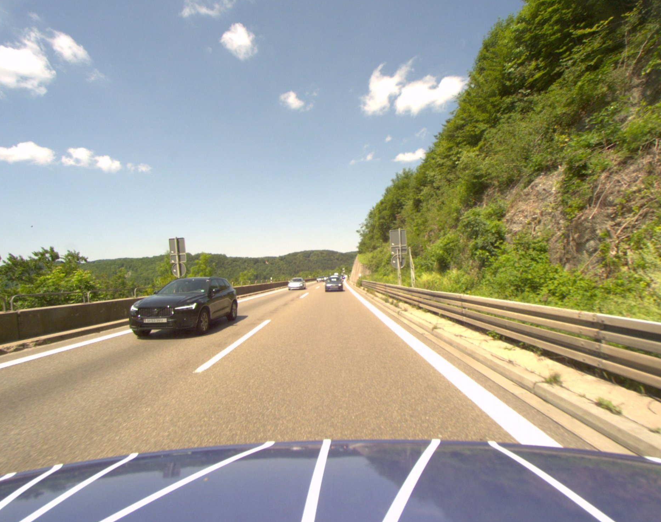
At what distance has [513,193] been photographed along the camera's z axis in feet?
49.6

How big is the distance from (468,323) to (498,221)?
8884mm

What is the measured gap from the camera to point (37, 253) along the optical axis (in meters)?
16.0

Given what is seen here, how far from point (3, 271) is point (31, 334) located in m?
9.33

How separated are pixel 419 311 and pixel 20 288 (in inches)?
638

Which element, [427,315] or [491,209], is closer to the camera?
[427,315]

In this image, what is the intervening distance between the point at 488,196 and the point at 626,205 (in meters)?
9.92

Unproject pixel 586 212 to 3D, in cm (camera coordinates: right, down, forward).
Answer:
(782, -146, 1002)

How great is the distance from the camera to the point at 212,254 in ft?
116

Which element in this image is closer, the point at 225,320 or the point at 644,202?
the point at 644,202

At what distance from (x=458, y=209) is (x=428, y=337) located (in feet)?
44.3

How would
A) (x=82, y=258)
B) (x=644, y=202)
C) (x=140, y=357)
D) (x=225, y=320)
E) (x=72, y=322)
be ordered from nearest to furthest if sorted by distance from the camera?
(x=140, y=357) < (x=644, y=202) < (x=72, y=322) < (x=225, y=320) < (x=82, y=258)

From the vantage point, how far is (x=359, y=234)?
65.5 m

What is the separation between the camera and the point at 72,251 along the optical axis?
56.7ft

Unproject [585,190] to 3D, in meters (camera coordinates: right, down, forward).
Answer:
(7.78, -2.12, 10.03)

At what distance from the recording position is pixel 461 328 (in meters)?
8.03

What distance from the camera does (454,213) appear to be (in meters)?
21.0

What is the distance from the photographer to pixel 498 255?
12101 millimetres

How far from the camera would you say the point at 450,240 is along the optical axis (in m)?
19.7

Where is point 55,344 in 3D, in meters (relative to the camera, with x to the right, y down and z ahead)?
(-7.05, 2.15, 8.06)

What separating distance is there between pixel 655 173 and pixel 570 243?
8.49ft

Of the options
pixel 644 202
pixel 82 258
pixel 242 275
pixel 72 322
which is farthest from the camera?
pixel 242 275
